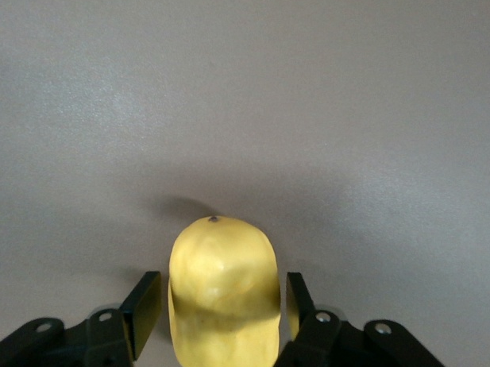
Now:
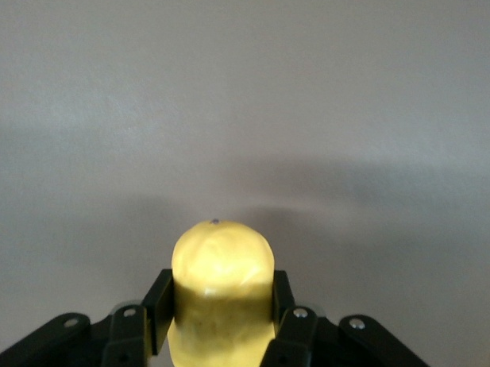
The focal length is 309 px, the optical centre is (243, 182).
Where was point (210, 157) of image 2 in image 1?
[314, 213]
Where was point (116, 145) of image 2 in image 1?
[195, 170]
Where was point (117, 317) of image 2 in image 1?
on the gripper
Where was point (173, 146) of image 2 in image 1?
[272, 188]
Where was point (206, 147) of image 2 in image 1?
[313, 199]
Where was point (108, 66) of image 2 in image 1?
[212, 60]
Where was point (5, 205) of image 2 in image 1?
[6, 217]
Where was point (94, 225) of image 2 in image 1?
[135, 272]
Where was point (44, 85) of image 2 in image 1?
[112, 61]
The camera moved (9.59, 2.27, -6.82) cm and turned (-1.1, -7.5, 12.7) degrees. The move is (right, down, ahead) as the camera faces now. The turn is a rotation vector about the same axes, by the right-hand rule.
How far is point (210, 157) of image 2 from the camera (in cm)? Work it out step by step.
Same point in image 1: (314, 213)
Lens distortion: small
Corrected for the turn = (314, 213) rotated by (1.1, 7.5, -12.7) degrees = (362, 187)
Parallax in x = 362 − 210 = 152 px
Pixels from centre = 362 − 243 = 119 px
Depth = (focal length × move right − pixels from centre × move ahead) / parallax = (309 × 9.59 − 119 × (-6.82)) / 152 = (2963.31 − (-811.58)) / 152 = 3774.89 / 152 = 24.8 cm
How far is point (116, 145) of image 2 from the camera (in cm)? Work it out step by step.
Same point in image 1: (195, 170)
Lens distortion: small
Corrected for the turn = (195, 170) rotated by (1.1, 7.5, -12.7) degrees = (233, 171)
Parallax in x = 233 − 116 = 117 px
Pixels from centre = 233 − 243 = -10 px
Depth = (focal length × move right − pixels from centre × move ahead) / parallax = (309 × 9.59 − (-10) × (-6.82)) / 117 = (2963.31 − 68.2) / 117 = 2895.11 / 117 = 24.7 cm
